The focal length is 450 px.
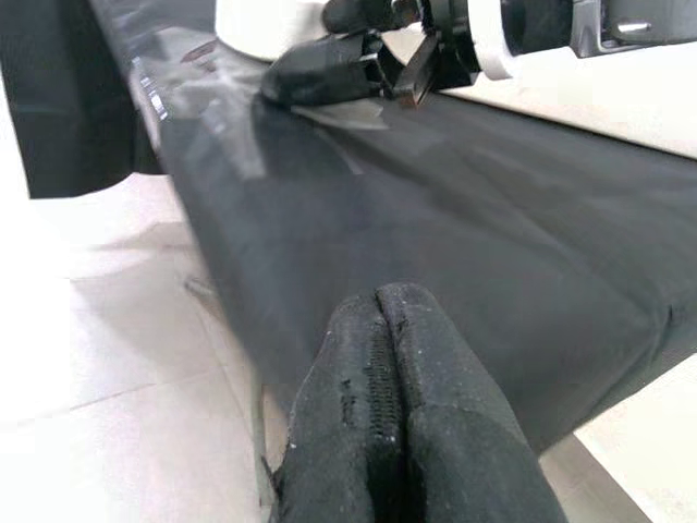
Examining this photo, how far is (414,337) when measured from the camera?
0.071 metres

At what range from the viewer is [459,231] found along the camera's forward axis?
0.222 m

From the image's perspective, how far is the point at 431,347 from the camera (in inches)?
2.72

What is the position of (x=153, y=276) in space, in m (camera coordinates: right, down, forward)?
(-0.436, 0.034, 0.970)

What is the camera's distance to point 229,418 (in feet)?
2.691

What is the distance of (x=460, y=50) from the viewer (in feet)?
0.685

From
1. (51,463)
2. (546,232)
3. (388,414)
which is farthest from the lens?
(51,463)

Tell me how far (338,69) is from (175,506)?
2.403 ft

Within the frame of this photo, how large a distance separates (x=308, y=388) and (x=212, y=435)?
0.818m

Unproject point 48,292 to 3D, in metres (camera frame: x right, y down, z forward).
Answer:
(-0.604, 0.063, 0.876)

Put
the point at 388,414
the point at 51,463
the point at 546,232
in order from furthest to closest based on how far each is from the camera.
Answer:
the point at 51,463 → the point at 546,232 → the point at 388,414

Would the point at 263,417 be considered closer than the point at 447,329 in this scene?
No

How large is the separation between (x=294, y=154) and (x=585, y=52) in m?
0.151

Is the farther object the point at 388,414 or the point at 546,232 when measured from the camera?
the point at 546,232

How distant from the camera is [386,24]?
9.15 inches

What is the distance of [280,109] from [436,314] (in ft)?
0.799

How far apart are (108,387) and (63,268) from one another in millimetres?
294

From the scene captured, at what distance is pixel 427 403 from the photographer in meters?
0.060

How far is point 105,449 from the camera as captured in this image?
72.8 cm

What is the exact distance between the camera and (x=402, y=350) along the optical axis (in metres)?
0.070

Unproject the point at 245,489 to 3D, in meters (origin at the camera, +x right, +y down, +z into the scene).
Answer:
(-0.181, 0.389, 0.749)
